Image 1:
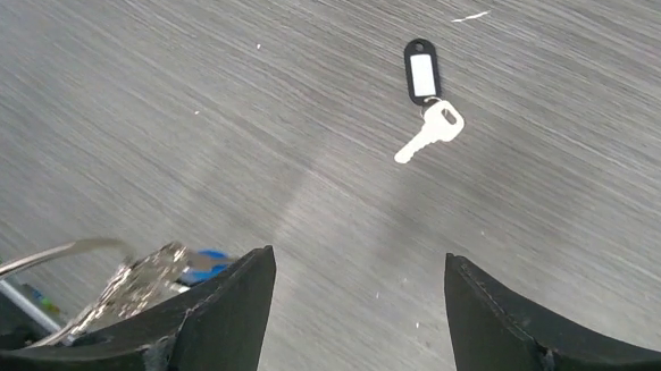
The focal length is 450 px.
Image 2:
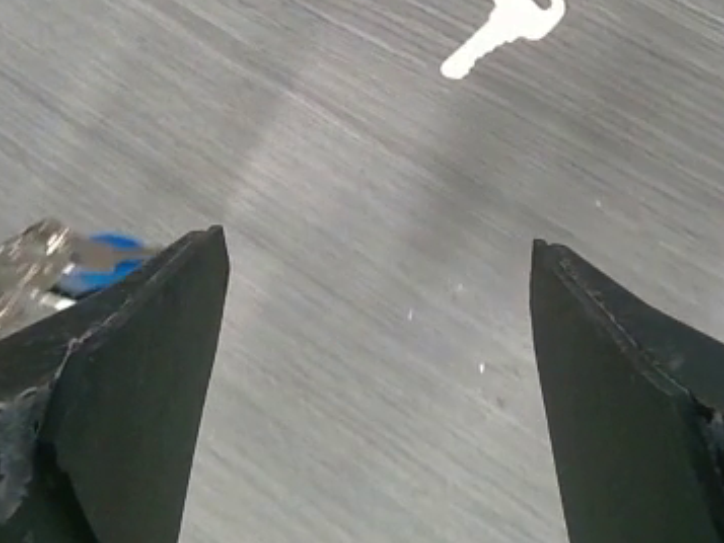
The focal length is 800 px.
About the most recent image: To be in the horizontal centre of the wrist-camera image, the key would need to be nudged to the left.
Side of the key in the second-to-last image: right.
